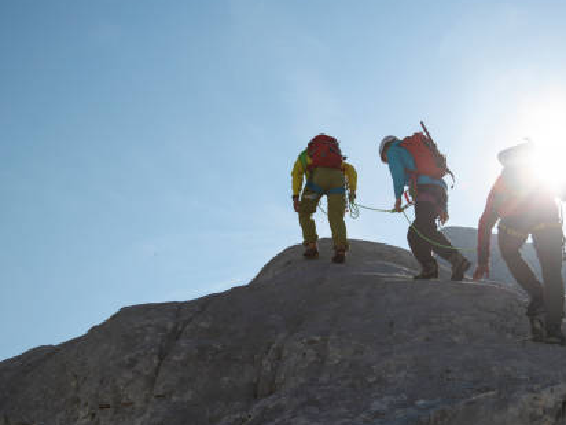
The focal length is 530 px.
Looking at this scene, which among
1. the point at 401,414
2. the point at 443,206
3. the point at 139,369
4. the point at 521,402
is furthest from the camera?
the point at 443,206

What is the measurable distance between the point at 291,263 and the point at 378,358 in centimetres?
681

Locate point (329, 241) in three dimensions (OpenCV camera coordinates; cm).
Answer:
(133, 84, 1522)

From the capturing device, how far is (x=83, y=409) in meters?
7.29

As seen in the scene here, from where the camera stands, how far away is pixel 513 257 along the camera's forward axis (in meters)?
7.78

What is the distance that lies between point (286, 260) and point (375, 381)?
330 inches

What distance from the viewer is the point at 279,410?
5.74 meters

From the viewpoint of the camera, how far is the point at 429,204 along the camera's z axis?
10318mm

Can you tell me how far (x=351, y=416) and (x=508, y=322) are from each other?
11.9 feet

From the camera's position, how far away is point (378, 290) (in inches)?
356

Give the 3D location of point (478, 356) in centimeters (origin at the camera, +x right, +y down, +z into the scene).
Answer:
(236, 174, 628)

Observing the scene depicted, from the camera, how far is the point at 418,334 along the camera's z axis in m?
7.16

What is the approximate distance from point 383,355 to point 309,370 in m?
0.99

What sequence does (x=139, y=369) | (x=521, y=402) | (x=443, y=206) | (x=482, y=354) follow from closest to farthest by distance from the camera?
(x=521, y=402) < (x=482, y=354) < (x=139, y=369) < (x=443, y=206)

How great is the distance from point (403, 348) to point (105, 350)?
4.42 m

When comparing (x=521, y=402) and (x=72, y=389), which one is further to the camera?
(x=72, y=389)

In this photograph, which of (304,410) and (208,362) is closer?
(304,410)

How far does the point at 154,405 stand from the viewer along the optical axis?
23.0ft

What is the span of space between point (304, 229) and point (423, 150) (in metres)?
3.90

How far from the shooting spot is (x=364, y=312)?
8.25 m

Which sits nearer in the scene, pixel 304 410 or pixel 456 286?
pixel 304 410

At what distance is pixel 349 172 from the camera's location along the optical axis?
13004 millimetres

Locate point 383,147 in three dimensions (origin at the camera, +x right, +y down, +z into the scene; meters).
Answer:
(2.13, -1.35, 11.09)
